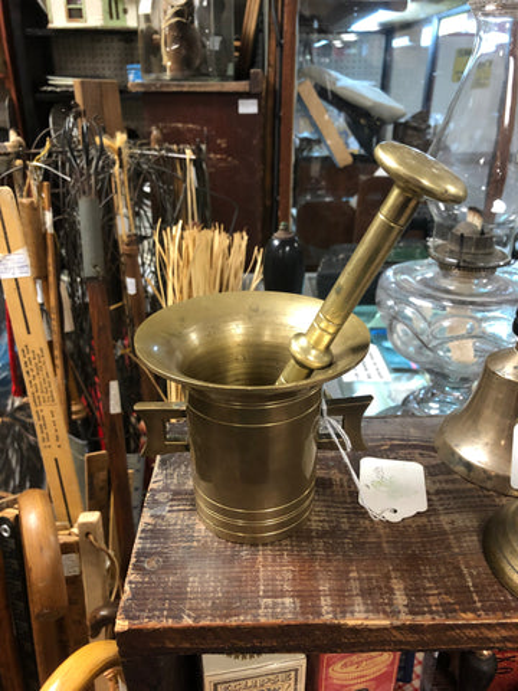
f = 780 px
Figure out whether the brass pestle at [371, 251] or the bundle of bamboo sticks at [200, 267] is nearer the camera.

the brass pestle

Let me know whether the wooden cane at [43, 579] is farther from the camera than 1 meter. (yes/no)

no

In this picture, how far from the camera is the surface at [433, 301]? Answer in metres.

0.618 meters

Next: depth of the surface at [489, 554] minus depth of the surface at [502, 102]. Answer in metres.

-0.174 meters

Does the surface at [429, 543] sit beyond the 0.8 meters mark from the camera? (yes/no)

no

